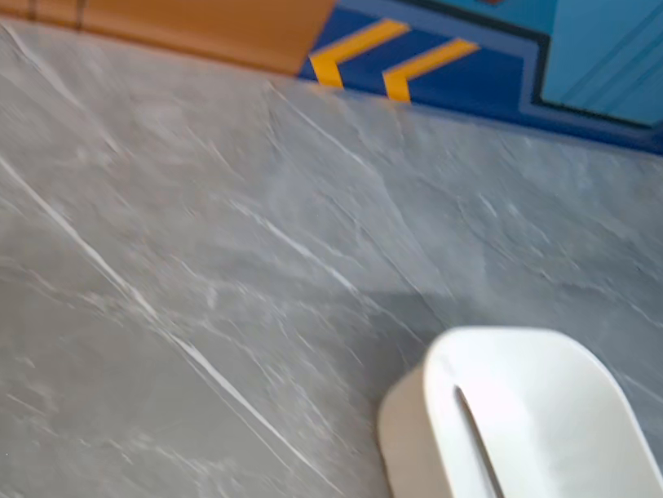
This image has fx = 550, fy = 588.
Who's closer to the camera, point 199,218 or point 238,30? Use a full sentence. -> Of the two, point 199,218 and point 238,30, the one nearest the camera is point 199,218.
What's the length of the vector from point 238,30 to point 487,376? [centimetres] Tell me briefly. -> The estimated distance from point 487,376 to point 238,30 is 33.3 centimetres.
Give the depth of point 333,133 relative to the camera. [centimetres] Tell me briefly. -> The depth at point 333,133 is 50.1 centimetres.
